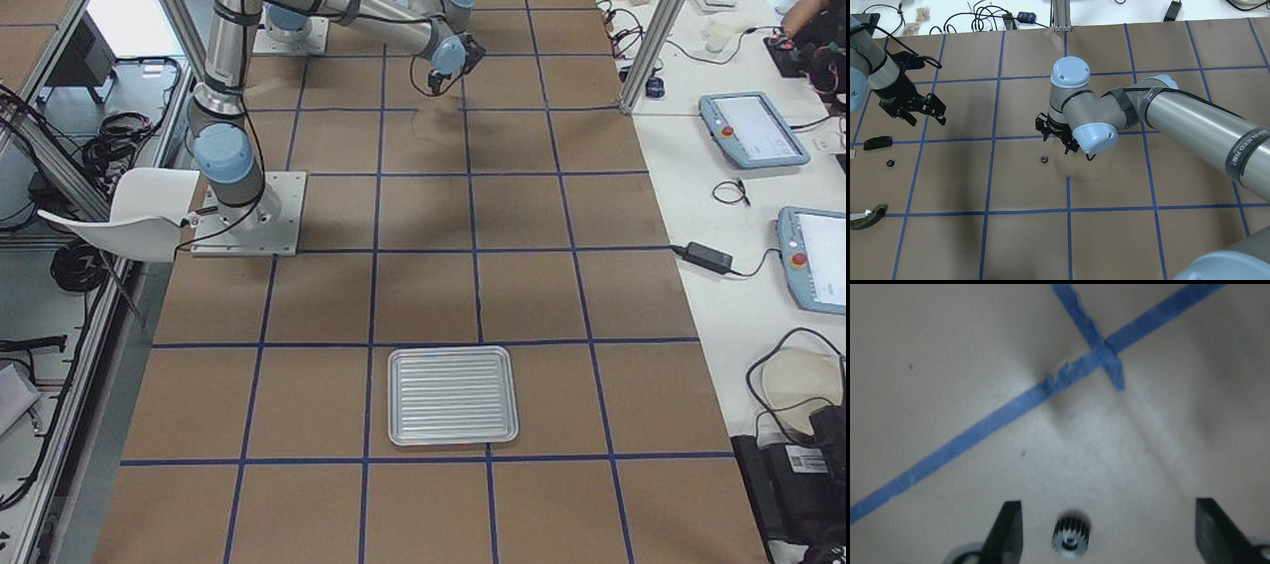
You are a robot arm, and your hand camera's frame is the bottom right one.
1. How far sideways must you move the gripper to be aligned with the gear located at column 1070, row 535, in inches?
left by 0.7 inches
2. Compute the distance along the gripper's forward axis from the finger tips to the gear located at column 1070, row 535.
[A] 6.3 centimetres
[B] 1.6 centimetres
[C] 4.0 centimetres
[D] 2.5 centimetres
C
